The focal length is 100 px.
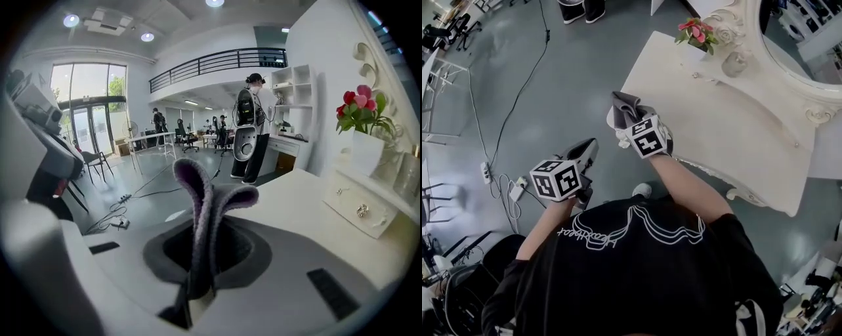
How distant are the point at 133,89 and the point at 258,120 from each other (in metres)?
5.578

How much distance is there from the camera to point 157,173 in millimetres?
2009

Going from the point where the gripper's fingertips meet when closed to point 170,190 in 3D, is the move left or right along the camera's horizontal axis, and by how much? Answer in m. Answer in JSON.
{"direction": "left", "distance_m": 0.590}

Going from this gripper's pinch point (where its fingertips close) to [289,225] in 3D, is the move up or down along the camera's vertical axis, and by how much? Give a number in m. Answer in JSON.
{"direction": "down", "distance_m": 0.040}

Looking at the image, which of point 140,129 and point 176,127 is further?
point 176,127

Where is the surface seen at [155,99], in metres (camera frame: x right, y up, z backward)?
(-2.658, 3.291, -4.020)

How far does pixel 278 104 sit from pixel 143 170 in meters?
3.143

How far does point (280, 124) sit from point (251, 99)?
36.90 inches

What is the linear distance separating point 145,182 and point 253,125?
2008mm

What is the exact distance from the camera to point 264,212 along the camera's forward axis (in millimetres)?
149

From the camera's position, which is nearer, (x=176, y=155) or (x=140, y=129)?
(x=176, y=155)

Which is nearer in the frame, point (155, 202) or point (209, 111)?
point (155, 202)

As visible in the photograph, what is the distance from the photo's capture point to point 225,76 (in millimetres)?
2606

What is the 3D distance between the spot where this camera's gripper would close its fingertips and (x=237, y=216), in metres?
0.073

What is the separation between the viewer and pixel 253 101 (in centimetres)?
97.6

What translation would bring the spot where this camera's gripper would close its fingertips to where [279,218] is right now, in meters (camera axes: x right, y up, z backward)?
(0.124, -0.033, -0.026)

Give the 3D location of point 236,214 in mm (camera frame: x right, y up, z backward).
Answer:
(46, -80, -150)

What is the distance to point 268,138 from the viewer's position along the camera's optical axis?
117.4cm

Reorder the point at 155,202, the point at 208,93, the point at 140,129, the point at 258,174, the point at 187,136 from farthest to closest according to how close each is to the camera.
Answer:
the point at 140,129 → the point at 208,93 → the point at 187,136 → the point at 258,174 → the point at 155,202

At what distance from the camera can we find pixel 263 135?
3.678 ft

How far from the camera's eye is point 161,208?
109.7cm

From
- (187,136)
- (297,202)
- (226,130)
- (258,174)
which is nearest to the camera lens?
(297,202)

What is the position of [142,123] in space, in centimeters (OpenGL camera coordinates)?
(-324.4, 209.7, -411.8)

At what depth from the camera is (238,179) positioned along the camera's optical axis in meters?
1.671

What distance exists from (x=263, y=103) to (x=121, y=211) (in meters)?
2.274

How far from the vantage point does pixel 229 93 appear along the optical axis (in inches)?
136.57

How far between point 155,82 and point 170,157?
4.260 meters
